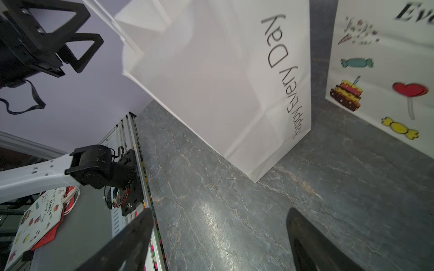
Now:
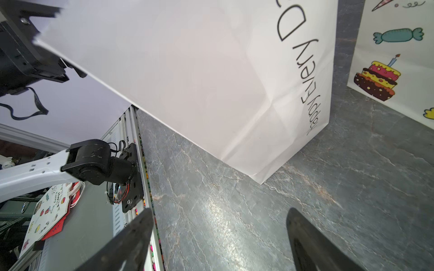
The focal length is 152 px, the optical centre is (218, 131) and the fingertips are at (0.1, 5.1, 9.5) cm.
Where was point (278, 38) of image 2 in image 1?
[269, 66]
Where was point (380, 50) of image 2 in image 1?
[346, 72]
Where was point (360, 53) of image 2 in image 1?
[332, 73]
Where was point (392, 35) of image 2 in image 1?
[353, 62]
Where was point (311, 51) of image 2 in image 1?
[293, 75]
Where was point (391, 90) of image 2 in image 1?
[358, 103]
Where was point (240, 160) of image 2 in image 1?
[239, 158]
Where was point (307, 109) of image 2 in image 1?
[292, 117]
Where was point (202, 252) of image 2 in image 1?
[203, 247]
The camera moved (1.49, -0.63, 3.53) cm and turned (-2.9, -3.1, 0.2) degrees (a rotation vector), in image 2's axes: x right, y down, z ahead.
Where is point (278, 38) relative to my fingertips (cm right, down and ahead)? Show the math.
Same point in image 1: (269, 66)
Lens distortion: small
With the camera's turn undone = (269, 66) rotated by (2.9, 3.1, -0.2) degrees = (279, 55)
Shift in y = 55 − 38 = 17 px
Pixels from centre = 55 − 131 = -76 px
Depth = (focal length × move down − pixels from centre × move ahead) / shift = (152 × (-0.63) − (-76) × 3.53) / 17 = (-95.76 − (-268.28)) / 17 = 172.52 / 17 = 10.1 cm
Right of the camera ≈ 4.0 cm
Down from the camera ≈ -5.8 cm
Offset = (right, down, depth) − fingertips = (4.0, -5.8, 10.1) − (0.1, 5.1, 9.5) = (3.9, -10.9, 0.6) cm
If I closed now, would that point be between the fingertips? no
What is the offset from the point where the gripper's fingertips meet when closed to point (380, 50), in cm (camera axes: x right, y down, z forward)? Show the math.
Same point in image 1: (346, 72)
Lens distortion: small
With the camera's turn undone = (346, 72) rotated by (2.9, 3.1, -0.2) degrees = (364, 59)
Shift in x = 364 − 380 = -16 px
Pixels from centre = 364 − 218 = 146 px
Depth = (focal length × move right − pixels from centre × move ahead) / shift = (152 × 1.49 − 146 × 3.53) / (-16) = (226.48 − 515.38) / (-16) = -288.9 / (-16) = 18.1 cm
Right of the camera ≈ 19.4 cm
Down from the camera ≈ -9.1 cm
Offset = (right, down, depth) − fingertips = (19.4, -9.1, 18.1) − (0.1, 5.1, 9.5) = (19.3, -14.2, 8.6) cm
If I closed now, would that point be between the fingertips? no
